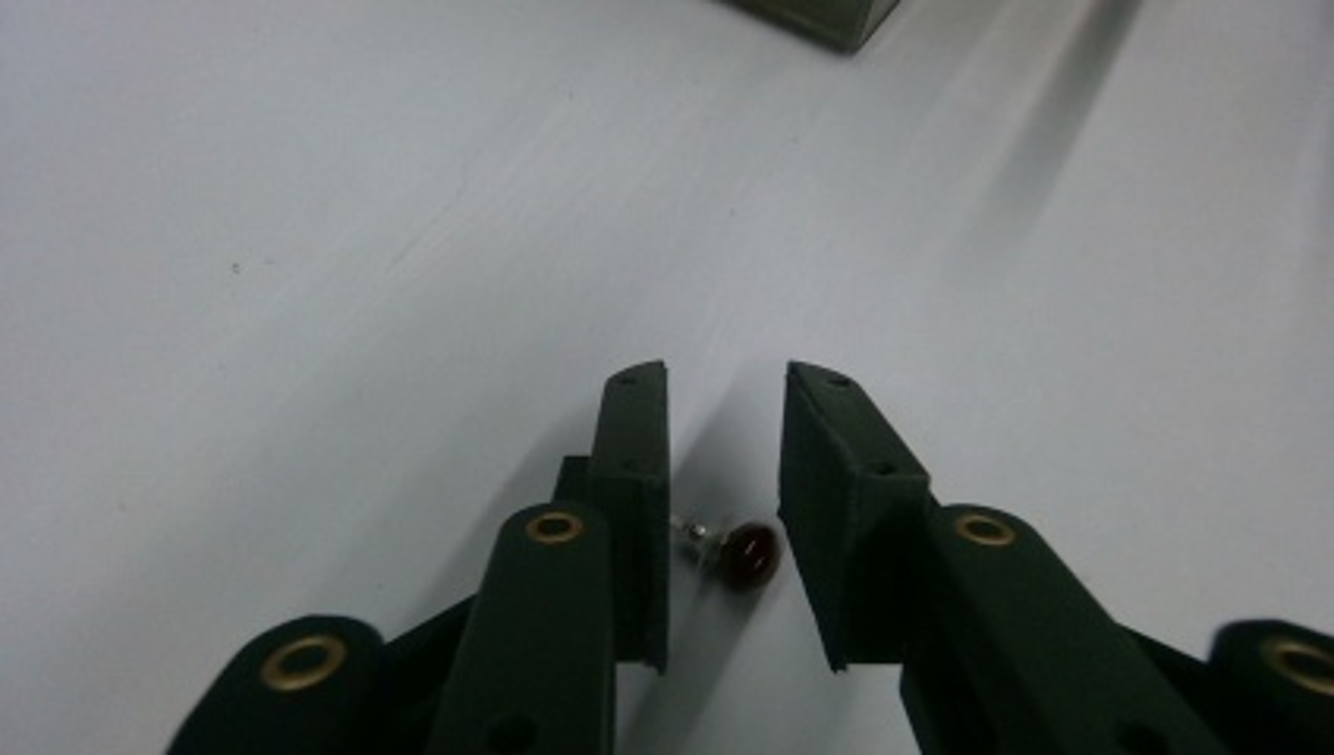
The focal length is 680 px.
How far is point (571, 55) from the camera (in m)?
0.16
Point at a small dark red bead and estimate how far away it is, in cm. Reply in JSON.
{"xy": [753, 548], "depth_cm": 11.1}
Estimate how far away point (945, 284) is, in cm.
13.6
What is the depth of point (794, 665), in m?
0.10
